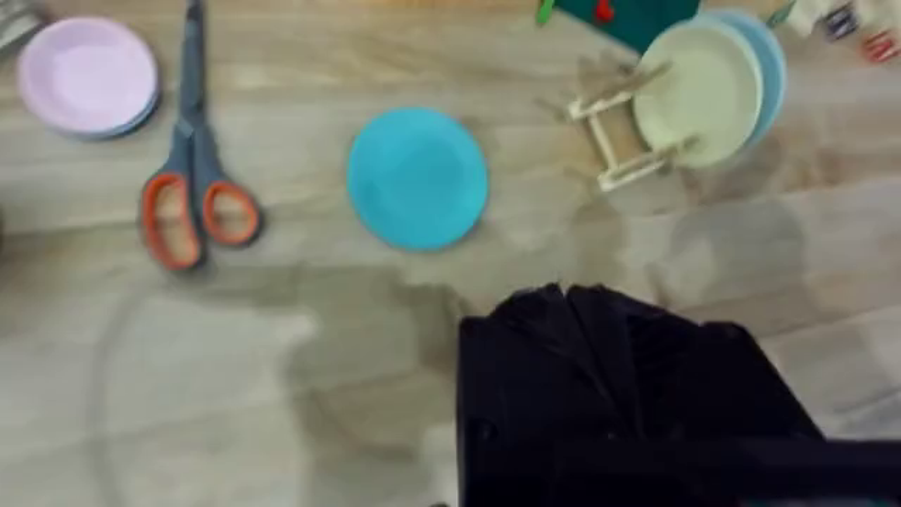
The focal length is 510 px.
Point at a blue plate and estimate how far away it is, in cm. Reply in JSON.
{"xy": [417, 173], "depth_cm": 41.4}
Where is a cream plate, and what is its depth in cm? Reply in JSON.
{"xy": [698, 100], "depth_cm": 41.8}
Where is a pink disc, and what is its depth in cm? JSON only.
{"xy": [89, 78], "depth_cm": 35.1}
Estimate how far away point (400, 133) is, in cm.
41.3
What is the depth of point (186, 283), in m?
0.359
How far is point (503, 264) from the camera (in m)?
0.429
